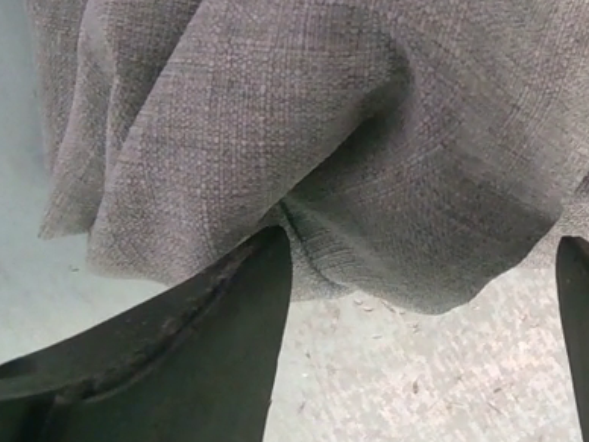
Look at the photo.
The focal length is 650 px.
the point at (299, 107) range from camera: 12.0 cm.
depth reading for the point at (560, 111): 12.5 cm.
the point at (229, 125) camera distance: 12.3 cm.
